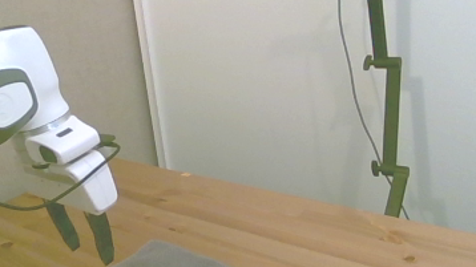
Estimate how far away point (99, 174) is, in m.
0.665
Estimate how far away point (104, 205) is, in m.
0.667
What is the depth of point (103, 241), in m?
0.723
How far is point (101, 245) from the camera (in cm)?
72.3
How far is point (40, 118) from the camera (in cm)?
67.1
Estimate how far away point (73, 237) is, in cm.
80.0
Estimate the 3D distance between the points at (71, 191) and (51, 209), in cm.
11.0
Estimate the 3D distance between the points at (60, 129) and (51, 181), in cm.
8.8
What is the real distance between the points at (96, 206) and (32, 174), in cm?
14.9
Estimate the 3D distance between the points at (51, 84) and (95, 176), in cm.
13.1
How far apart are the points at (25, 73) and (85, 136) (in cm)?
10.7
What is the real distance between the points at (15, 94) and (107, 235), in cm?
24.3
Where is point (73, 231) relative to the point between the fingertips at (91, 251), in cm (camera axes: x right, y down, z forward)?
-3.0, -2.3, 2.5
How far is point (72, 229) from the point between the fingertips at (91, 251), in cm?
4.8
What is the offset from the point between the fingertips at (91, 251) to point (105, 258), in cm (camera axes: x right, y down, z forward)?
2.7, -0.3, -4.1
